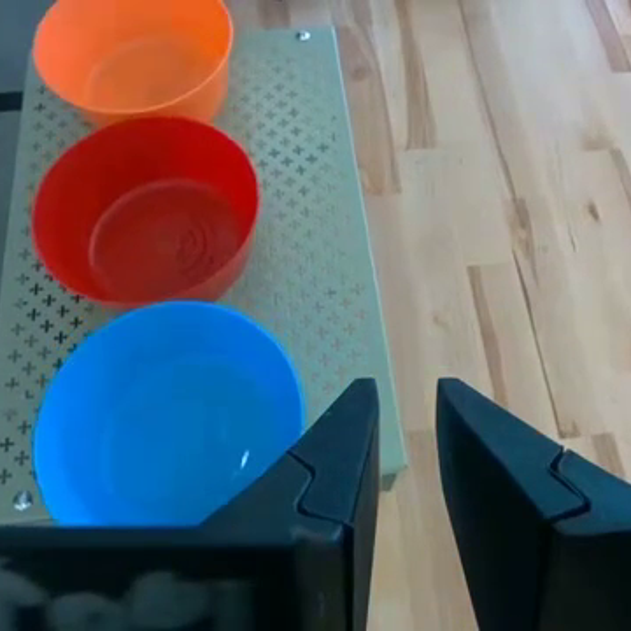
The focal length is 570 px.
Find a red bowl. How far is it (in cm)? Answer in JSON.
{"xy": [148, 193], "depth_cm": 34.8}
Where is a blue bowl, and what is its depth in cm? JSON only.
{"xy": [170, 418], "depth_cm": 28.9}
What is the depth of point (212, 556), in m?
0.03
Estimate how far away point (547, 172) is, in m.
0.54
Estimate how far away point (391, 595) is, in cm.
39.3
